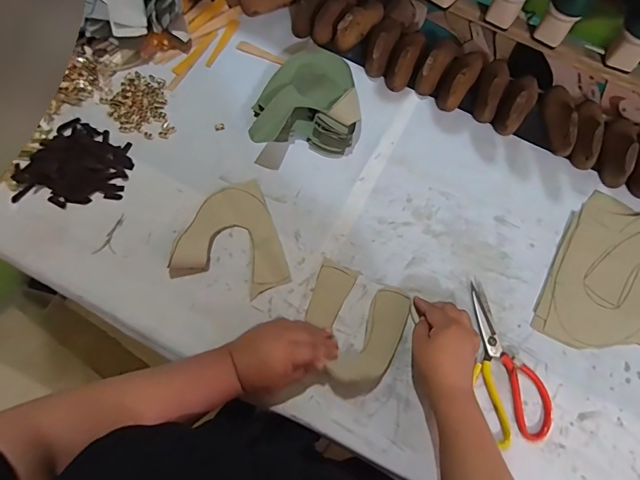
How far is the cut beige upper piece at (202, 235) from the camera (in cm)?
60.7
